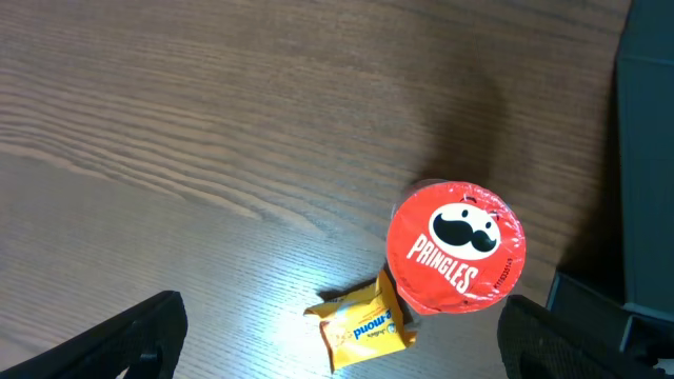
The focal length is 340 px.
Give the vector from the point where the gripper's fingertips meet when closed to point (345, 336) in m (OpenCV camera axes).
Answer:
(0.006, 0.080, 0.170)

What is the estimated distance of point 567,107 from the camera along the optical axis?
25.7cm

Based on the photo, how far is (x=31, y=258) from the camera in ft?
1.135

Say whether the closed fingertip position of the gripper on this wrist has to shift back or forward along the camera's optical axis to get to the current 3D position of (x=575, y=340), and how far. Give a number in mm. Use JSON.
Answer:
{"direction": "back", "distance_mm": 28}

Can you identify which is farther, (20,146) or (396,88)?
(20,146)

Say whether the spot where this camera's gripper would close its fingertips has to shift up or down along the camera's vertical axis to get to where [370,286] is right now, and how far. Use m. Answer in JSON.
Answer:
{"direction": "down", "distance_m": 0.044}

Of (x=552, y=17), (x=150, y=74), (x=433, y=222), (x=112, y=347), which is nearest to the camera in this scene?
(x=112, y=347)

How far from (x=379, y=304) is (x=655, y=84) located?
253mm

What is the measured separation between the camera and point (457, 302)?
0.180m

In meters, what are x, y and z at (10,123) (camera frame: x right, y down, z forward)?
(-0.335, -0.067, 0.344)

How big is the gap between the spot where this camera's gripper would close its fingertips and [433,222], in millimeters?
101

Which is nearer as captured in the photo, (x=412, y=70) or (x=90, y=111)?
(x=412, y=70)

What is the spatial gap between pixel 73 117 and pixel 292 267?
26.2cm

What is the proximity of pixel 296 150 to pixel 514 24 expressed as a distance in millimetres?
198

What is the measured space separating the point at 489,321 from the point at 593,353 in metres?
0.234

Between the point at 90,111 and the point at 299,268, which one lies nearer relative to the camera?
the point at 299,268

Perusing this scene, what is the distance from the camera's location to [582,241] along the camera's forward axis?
0.258 m

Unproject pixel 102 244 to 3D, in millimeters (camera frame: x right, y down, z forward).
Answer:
(-231, 53, 331)

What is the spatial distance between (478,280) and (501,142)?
133 mm

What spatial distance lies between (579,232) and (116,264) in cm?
40.8

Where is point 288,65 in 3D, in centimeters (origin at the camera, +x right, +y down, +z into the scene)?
(-4.4, -10.6, 29.2)

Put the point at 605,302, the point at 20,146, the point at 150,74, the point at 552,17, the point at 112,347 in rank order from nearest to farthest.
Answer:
the point at 112,347, the point at 605,302, the point at 552,17, the point at 150,74, the point at 20,146

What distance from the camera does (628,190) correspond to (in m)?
0.210

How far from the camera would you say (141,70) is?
316 millimetres

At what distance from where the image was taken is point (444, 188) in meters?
0.177

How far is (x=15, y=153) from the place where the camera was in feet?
1.129

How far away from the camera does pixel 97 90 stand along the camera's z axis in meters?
0.325
